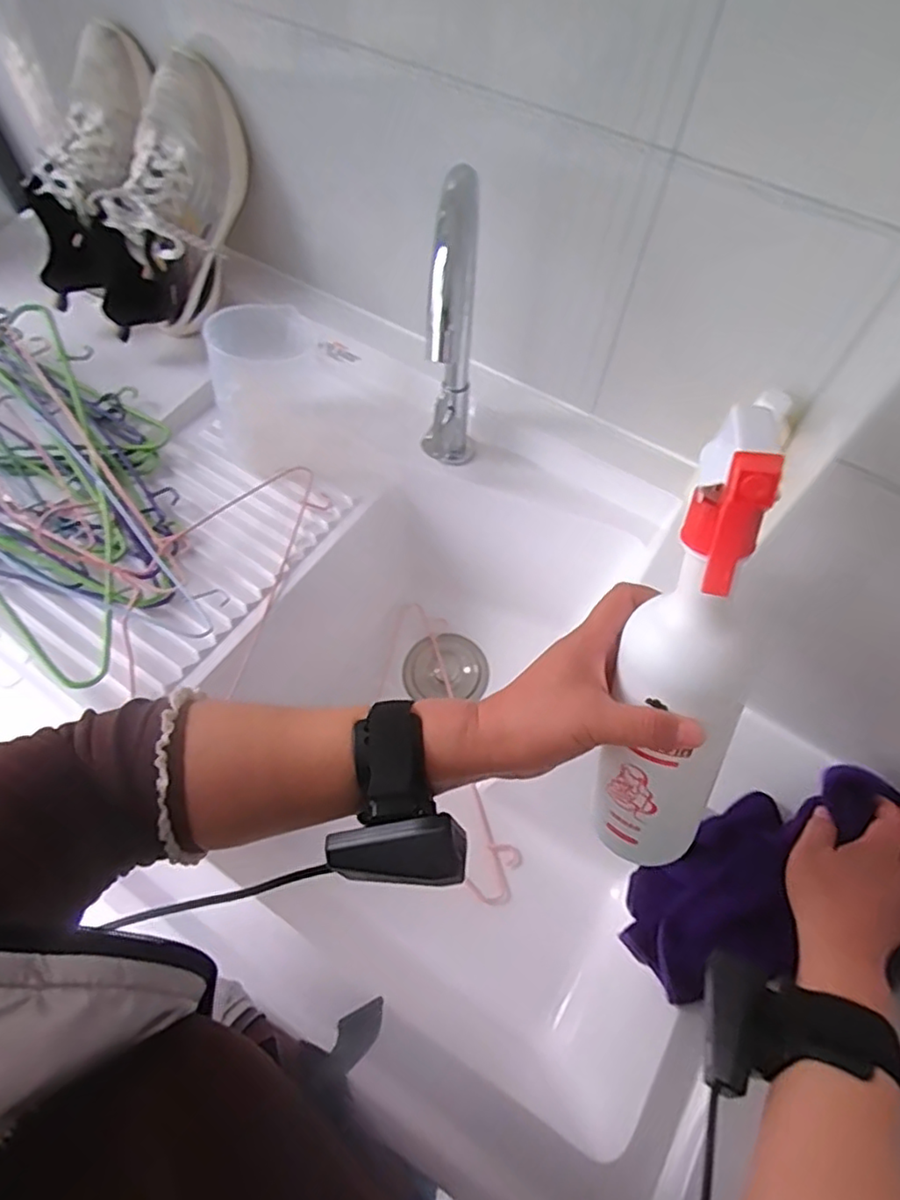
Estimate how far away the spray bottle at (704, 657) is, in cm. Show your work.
Edges: (734, 406), (658, 866)
Physical size parallel to the image plane: about 22.8 cm
Size in pixels = sqrt((734 - 658)^2 + (866 - 406)^2) = 466 px
Focal length: about 610 px
Depth = focal length * physical size / size in pixels = 610 * 22.8 / 466 = 29.8 cm
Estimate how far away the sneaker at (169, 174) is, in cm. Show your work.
Edges: (195, 51), (127, 335)
Physical size parallel to the image plane: about 32.6 cm
Size in pixels = sqrt((195 - 127)^2 + (335 - 51)^2) = 292 px
Depth = focal length * physical size / size in pixels = 610 * 32.6 / 292 = 68.1 cm
